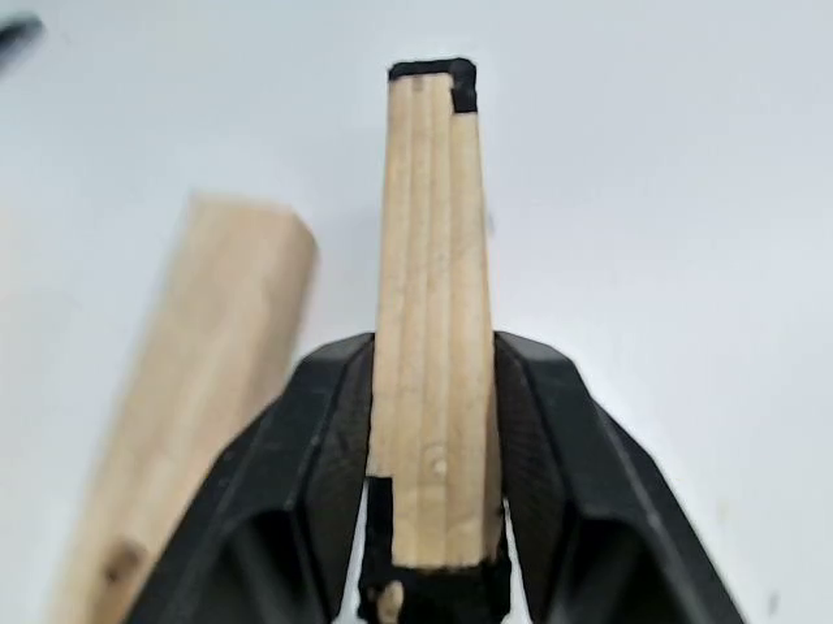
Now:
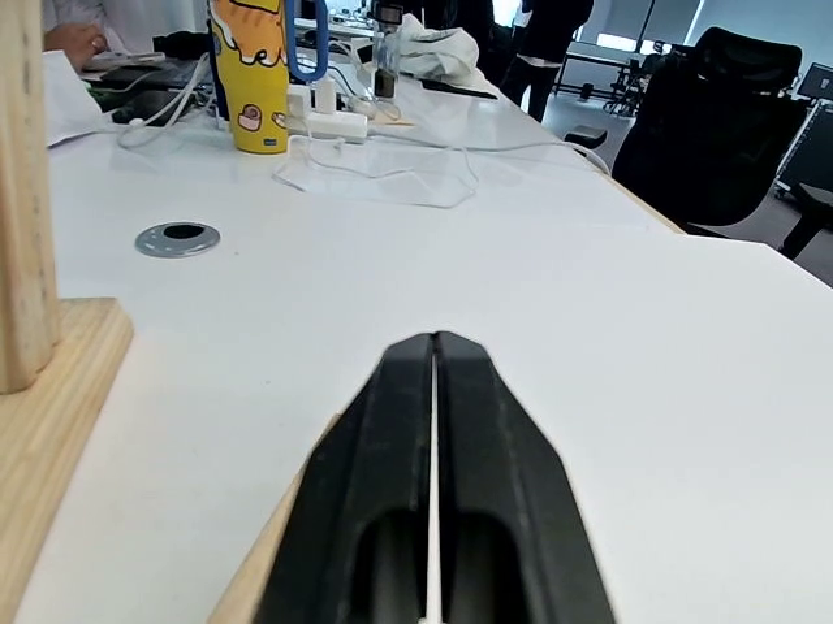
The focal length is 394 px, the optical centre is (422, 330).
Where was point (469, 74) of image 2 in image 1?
out of view
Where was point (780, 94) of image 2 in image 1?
out of view
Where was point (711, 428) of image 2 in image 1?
[784, 194]
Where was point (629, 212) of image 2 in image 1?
out of view
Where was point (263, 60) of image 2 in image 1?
out of view
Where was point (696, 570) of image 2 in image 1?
[755, 376]
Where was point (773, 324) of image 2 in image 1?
out of view
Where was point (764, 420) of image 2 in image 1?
out of view
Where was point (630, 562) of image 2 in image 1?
[663, 381]
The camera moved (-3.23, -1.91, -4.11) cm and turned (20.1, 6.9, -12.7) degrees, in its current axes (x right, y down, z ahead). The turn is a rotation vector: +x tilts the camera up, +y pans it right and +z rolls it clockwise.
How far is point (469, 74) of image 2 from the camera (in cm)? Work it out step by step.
Match in image 1: out of view, so can't triangulate
Estimated depth ≈ 129.8 cm
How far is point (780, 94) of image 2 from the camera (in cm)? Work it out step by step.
Match in image 1: out of view, so can't triangulate
Estimated depth ≈ 119.9 cm
